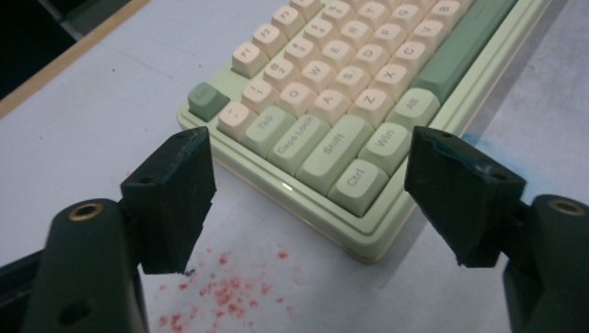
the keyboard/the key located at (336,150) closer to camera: the key
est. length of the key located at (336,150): 1.6 inches
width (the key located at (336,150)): 0.6 inches
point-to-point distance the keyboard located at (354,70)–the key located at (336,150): 2.0 inches
